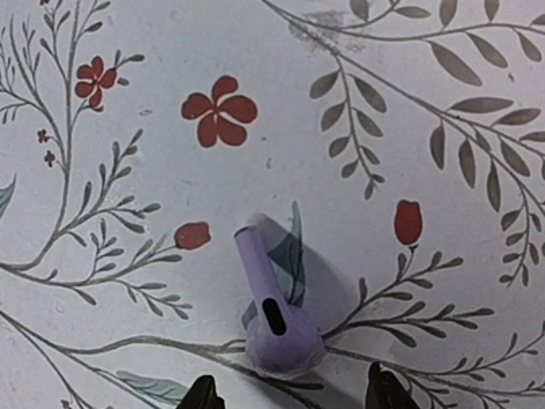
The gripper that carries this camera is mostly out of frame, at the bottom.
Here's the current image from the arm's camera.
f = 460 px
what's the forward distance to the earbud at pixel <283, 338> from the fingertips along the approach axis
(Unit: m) Around 0.006 m forward.
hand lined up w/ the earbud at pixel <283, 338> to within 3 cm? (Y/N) Y
